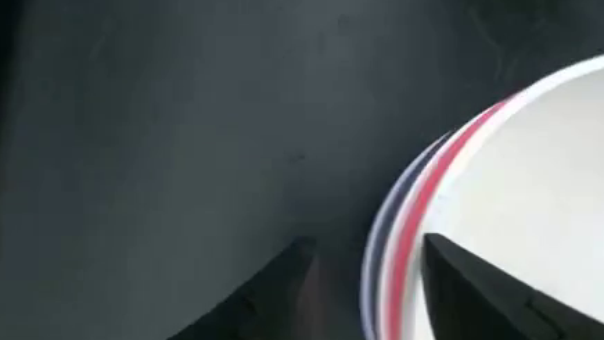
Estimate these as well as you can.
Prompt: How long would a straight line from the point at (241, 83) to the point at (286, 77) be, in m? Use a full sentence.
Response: The distance separating the point at (241, 83) and the point at (286, 77) is roughly 0.024 m.

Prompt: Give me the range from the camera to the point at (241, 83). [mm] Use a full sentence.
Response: Along the camera's viewing axis, the point at (241, 83) is 245 mm out.

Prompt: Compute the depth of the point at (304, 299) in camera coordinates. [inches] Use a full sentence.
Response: The point at (304, 299) lies at roughly 3.2 in from the camera.

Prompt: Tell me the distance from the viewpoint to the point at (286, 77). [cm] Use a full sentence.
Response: Relative to the camera, the point at (286, 77) sits at a depth of 24.4 cm.

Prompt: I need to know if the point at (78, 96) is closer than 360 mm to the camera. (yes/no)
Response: yes

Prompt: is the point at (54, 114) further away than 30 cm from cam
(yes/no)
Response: no

